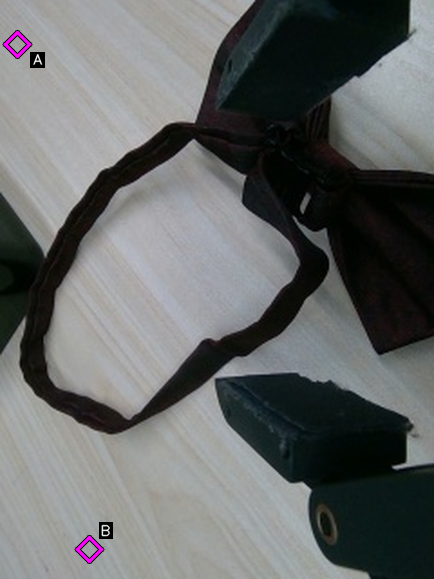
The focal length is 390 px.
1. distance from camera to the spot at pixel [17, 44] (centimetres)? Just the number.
21.6
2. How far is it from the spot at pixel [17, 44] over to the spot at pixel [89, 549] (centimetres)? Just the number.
27.3
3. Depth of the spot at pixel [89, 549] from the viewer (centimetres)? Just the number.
19.8
